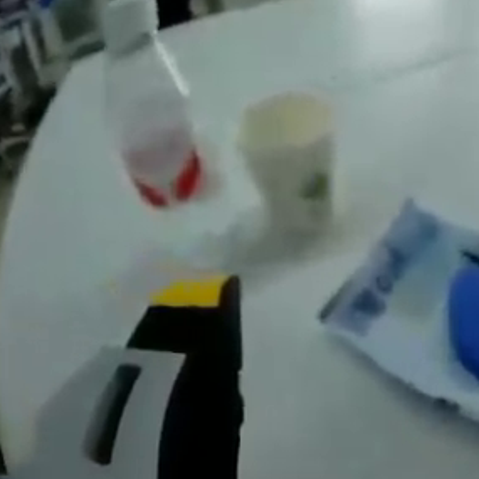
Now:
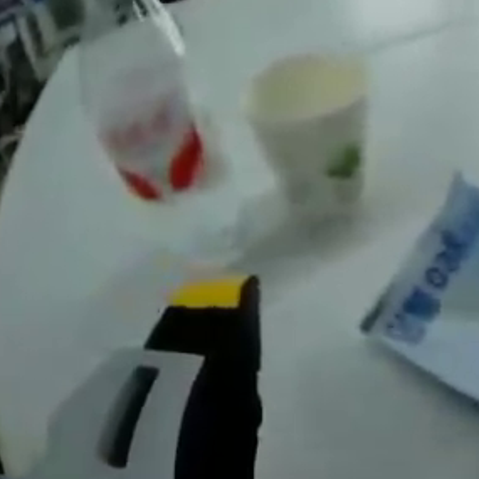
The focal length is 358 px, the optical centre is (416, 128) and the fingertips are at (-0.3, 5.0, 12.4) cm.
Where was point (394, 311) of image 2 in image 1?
[345, 308]
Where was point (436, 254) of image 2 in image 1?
[384, 265]
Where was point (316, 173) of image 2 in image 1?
[292, 195]
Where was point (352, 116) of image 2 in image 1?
[320, 150]
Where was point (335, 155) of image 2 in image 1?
[307, 181]
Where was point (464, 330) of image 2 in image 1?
[406, 327]
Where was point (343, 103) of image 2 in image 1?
[314, 138]
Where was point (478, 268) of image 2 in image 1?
[420, 278]
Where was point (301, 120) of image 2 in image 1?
[280, 150]
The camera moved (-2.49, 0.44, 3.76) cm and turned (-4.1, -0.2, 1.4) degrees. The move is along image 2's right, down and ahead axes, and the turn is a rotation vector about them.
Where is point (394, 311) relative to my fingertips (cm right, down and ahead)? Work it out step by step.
In image 1: (345, 308)
Lens distortion: too large to triangulate
Depth ≈ 14.1 cm
Right of the camera ≈ -0.9 cm
Down from the camera ≈ 8.0 cm
Offset = (right, down, depth) - fingertips = (-0.9, 8.0, 14.1) - (-0.3, 5.0, 12.4) = (-0.6, 3.0, 1.7) cm
Between the fingers? no
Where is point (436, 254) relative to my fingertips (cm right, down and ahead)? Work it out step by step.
In image 1: (384, 265)
Lens distortion: small
Corrected for the turn = (384, 265) rotated by (4.1, 0.2, -1.4) degrees = (389, 237)
Shift in x = 389 - 436 = -47 px
Pixels from centre = 389 - 416 = -27 px
Depth = (focal length · move right - pixels from centre · move ahead) / shift = (358 · (-2.49) - (-27) · 3.76) / (-47) = (-891.42 - (-101.52)) / (-47) = -789.9 / (-47) = 16.8 cm
Right of the camera ≈ 1.0 cm
Down from the camera ≈ 6.2 cm
Offset = (right, down, depth) - fingertips = (1.0, 6.2, 16.8) - (-0.3, 5.0, 12.4) = (1.3, 1.2, 4.4) cm
Between the fingers? no
